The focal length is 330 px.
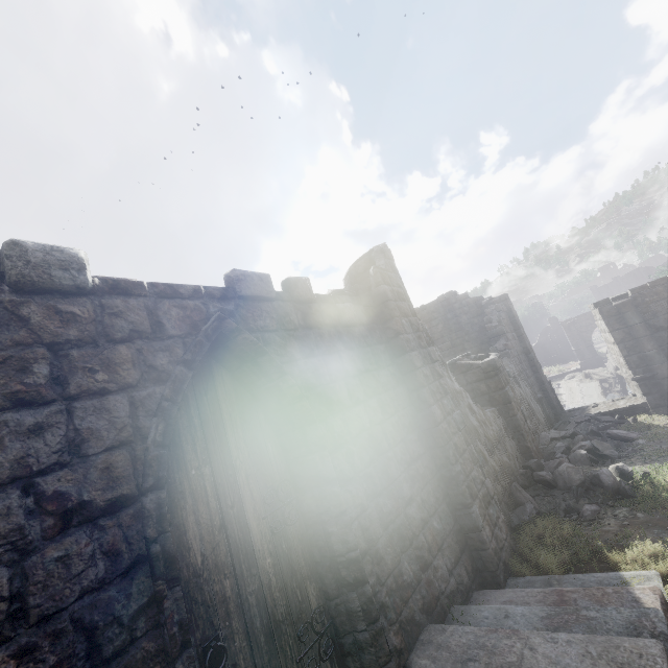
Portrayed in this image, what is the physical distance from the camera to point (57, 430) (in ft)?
7.41

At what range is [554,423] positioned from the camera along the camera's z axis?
1698 cm

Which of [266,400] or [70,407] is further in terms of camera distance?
[266,400]

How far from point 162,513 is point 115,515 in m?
0.35

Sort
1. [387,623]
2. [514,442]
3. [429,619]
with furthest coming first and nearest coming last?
[514,442]
[429,619]
[387,623]

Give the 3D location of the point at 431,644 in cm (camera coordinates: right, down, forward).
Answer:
(115, 366, 393)

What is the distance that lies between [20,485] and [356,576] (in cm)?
333

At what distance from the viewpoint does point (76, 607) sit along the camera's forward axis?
204cm

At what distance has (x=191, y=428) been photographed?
330 centimetres

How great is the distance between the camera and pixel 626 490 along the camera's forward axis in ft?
24.1

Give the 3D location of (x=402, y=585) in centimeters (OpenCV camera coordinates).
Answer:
(87, 321, 427)

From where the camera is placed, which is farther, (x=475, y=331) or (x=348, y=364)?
(x=475, y=331)

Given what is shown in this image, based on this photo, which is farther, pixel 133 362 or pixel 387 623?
pixel 387 623

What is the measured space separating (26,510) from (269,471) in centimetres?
217

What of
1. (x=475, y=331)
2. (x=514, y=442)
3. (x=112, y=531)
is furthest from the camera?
(x=475, y=331)

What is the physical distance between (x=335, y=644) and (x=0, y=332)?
4.29m

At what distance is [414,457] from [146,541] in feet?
13.9

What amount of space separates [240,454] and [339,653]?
2419 mm

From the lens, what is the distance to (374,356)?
19.5 feet

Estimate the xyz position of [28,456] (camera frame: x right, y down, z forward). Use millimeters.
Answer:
(-1926, 774, 2107)

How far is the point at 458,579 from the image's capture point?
17.0ft

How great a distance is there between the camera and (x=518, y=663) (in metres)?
3.32

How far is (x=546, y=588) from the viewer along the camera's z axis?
5156 millimetres
